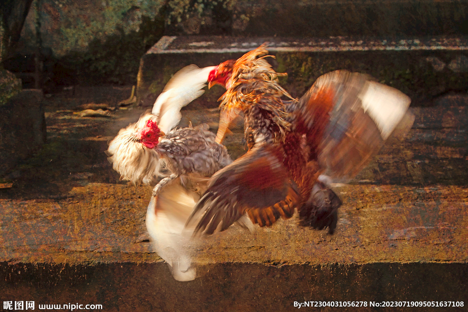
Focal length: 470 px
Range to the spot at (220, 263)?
50.5 inches

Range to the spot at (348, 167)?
42.3 inches

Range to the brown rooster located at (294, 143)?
41.4 inches

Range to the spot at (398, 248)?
51.8 inches

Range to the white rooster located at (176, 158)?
45.1 inches

